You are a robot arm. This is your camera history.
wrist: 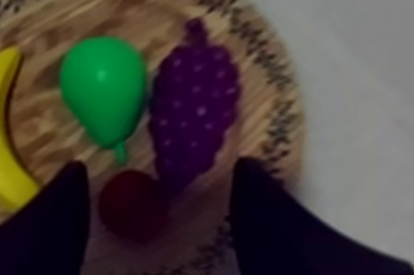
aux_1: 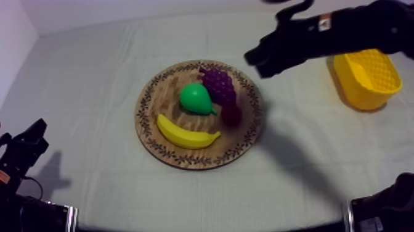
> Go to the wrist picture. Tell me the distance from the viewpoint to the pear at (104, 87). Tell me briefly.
That's 31.5 centimeters.
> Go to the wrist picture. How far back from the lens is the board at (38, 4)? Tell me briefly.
Roughly 39.5 centimeters from the viewpoint.
